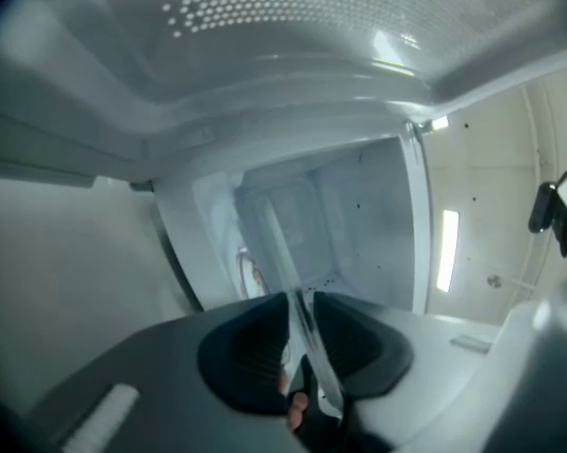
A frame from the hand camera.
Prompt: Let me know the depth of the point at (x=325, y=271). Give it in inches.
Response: 16.5

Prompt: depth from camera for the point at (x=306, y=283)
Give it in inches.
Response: 16.2

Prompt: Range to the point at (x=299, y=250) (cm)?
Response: 39.9

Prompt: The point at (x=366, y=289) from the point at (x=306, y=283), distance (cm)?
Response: 15.9

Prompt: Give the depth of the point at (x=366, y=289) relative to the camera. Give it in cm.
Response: 30.9

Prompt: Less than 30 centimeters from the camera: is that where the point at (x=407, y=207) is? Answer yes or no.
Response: yes

